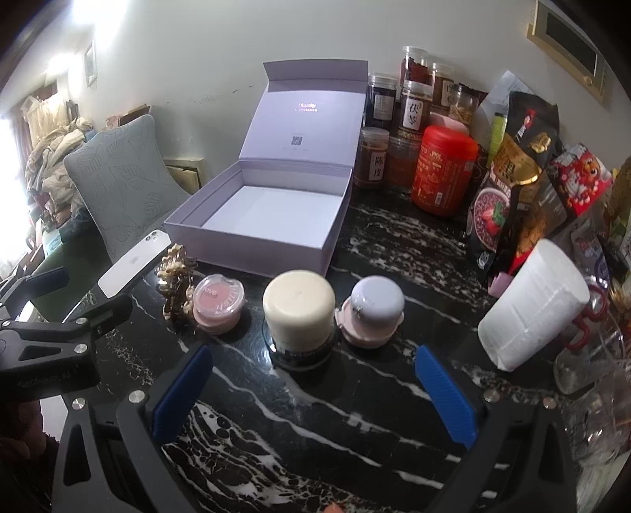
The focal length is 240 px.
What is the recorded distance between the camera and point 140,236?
74.2 cm

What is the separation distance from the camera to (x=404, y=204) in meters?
0.42

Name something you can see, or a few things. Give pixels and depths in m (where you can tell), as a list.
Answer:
- red canister (444, 174): 0.337 m
- lilac-capped pink jar (373, 312): 0.201 m
- white tissue pack (532, 308)
- cream-capped dark jar (298, 312): 0.165 m
- pink blush pot (219, 306): 0.225 m
- white phone (132, 263): 0.303 m

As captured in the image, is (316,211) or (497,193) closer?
(497,193)

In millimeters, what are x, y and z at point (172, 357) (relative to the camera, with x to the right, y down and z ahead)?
(-150, 89, 215)

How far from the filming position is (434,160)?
0.33m

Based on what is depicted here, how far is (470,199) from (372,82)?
312 mm

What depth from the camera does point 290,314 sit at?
6.44 inches

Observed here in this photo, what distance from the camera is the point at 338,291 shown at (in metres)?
0.28

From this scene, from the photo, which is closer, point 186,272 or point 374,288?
point 374,288

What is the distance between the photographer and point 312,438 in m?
0.17

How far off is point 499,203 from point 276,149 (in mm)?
385

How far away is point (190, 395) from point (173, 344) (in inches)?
7.10

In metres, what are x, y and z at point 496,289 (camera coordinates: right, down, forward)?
(0.253, 0.023, 0.265)

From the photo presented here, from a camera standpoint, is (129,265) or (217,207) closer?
(129,265)

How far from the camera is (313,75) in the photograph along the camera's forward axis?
39.6 centimetres

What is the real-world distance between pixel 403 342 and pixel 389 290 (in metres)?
0.07

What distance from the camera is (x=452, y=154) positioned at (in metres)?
0.31
